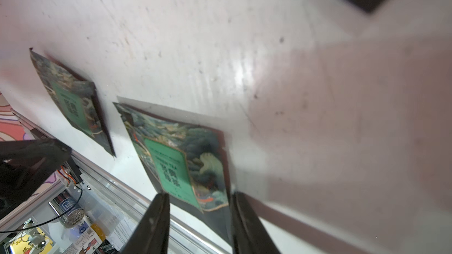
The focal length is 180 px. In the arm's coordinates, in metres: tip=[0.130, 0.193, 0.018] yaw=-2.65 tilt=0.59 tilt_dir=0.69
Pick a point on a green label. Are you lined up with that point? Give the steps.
Green label: at (169, 158)
Spot straight below the gripper: (213, 191)
Offset right in the picture ≈ -0.032 m
Offset up in the picture ≈ 0.004 m
Picture right, in the arm's axes = (cos(yaw), sin(yaw)) = (cos(-2.65), sin(-2.65)) = (-0.882, -0.472)
Picture up, in the arm's axes = (-sin(yaw), cos(yaw)) = (0.472, -0.882)
Move = offset right · picture right + offset up · picture up = -0.032 · (-0.882, -0.472) + 0.004 · (0.472, -0.882) = (0.030, 0.012) m
New position = tip + move = (0.130, 0.193) + (0.030, 0.012) = (0.160, 0.205) m
Distance to move = √(0.030² + 0.012²) = 0.032 m
Lined up (within 0.02 m)? 0.032 ≥ 0.02, so no
